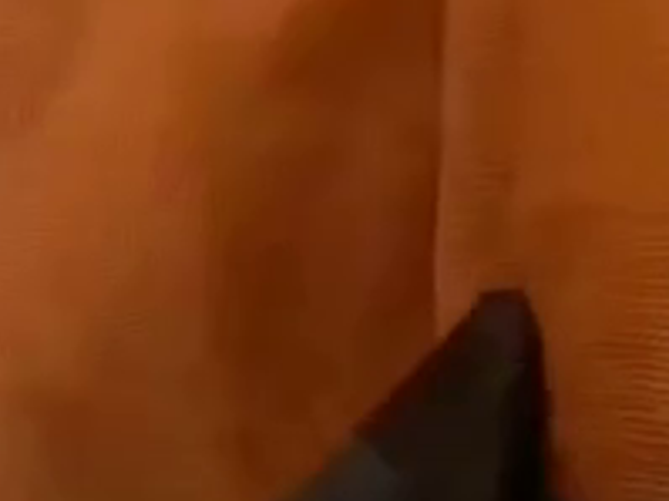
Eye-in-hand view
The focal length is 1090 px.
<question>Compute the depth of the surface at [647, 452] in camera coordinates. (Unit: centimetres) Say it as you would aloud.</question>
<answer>eight centimetres</answer>
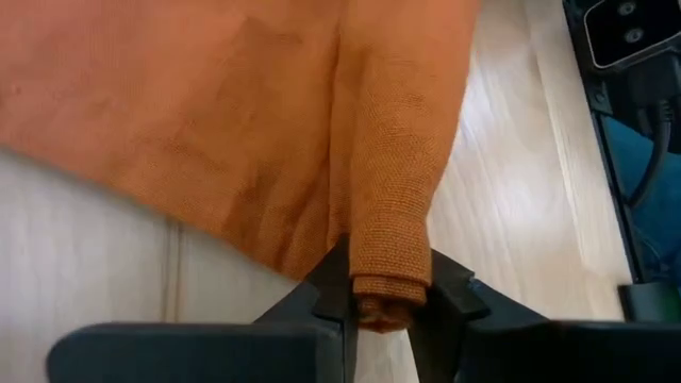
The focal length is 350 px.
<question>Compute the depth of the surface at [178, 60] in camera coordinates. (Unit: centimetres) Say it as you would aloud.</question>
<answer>ten centimetres</answer>
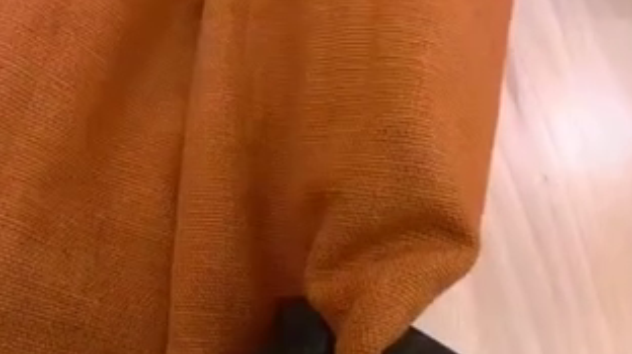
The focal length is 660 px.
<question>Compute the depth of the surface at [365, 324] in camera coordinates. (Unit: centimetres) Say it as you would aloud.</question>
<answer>nine centimetres</answer>
